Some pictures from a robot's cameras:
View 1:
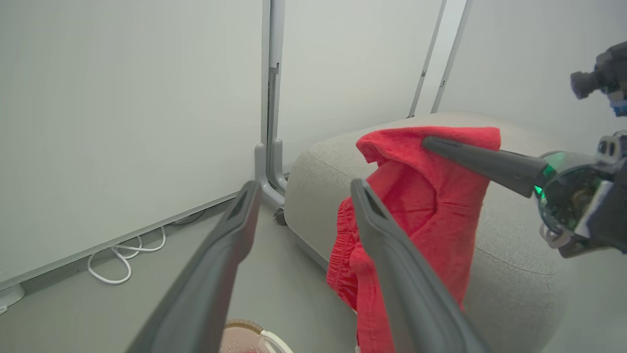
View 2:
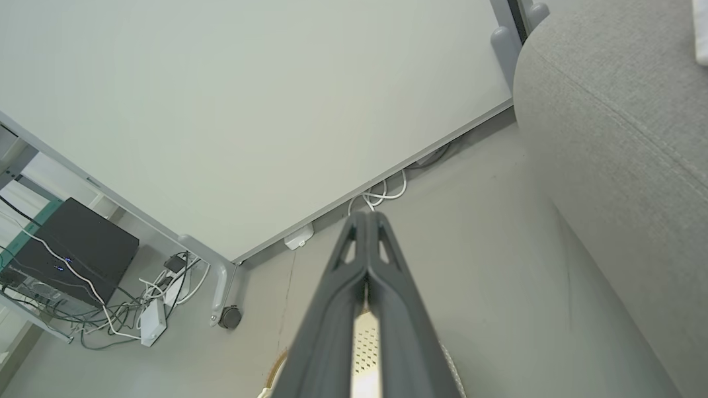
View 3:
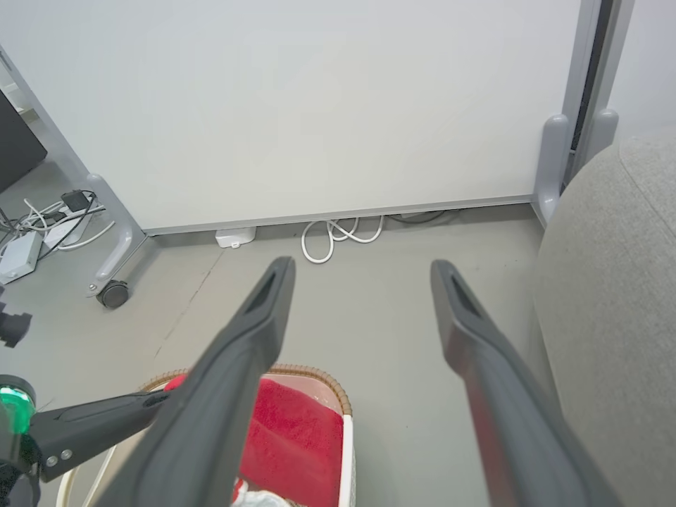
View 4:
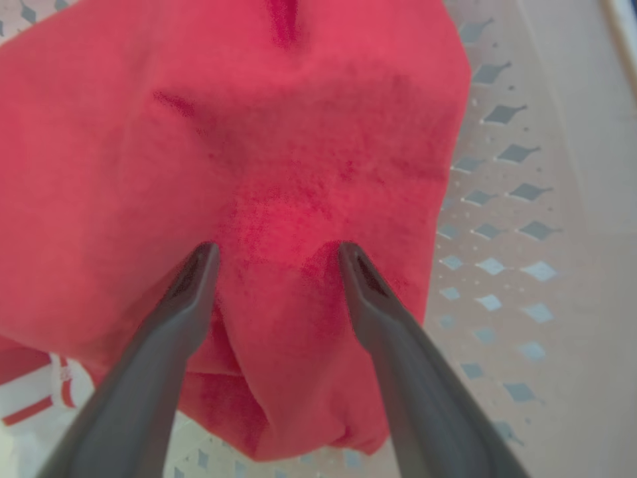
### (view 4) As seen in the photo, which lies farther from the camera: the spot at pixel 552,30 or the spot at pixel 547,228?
Looks like the spot at pixel 547,228.

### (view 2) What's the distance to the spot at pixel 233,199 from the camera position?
About 873 mm.

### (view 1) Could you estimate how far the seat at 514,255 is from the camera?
I'd say 332 mm.

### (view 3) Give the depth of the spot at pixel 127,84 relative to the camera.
It's about 637 mm away.

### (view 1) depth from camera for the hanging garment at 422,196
I'd say 208 mm.

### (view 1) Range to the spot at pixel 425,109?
That's 1477 mm.

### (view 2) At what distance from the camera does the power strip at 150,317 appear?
Around 1236 mm.

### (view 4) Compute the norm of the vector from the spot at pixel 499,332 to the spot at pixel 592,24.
Straight line: 91 mm.

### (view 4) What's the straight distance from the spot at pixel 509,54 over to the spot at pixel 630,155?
Just about 38 mm.

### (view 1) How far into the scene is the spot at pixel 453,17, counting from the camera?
About 1234 mm.

